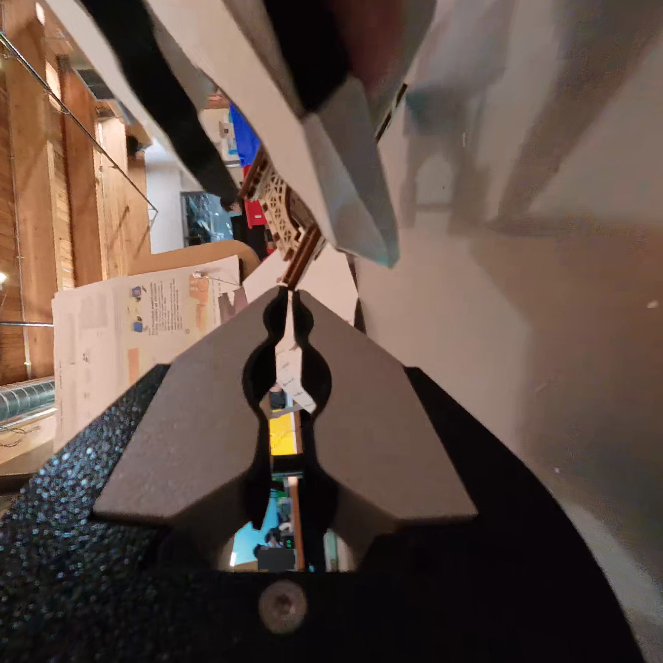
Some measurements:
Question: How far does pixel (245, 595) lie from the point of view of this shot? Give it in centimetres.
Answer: 5.0 centimetres

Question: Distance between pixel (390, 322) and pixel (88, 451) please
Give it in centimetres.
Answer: 19.1 centimetres

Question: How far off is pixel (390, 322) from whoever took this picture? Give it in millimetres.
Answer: 241 millimetres

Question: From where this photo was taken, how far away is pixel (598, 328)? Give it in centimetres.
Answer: 9.4 centimetres

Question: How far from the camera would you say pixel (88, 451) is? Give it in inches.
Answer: 2.7 inches

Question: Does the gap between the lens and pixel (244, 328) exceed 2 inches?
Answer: yes

